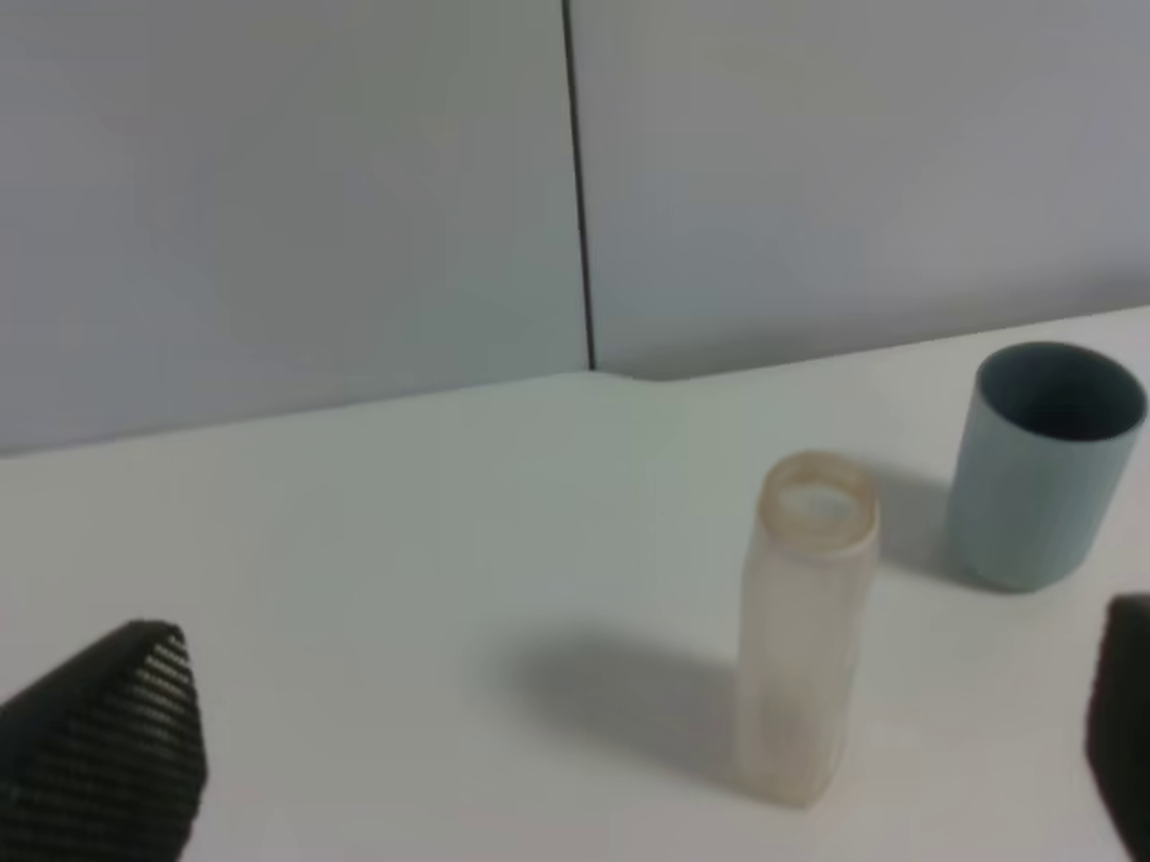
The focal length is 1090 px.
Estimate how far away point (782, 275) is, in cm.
60.4
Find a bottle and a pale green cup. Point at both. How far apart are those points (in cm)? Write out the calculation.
Bottle: pixel (813, 557), depth ≈ 31.2 cm
Pale green cup: pixel (1055, 417), depth ≈ 47.0 cm
Difference across the image ≈ 14.3 cm
Depth difference = 47.0 - 31.2 = 15.8 cm
Total distance = sqrt(difference across the image^2 + depth difference^2) = sqrt(14.3^2 + 15.8^2) = 21.3 cm
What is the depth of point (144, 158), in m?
0.51
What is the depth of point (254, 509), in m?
0.54
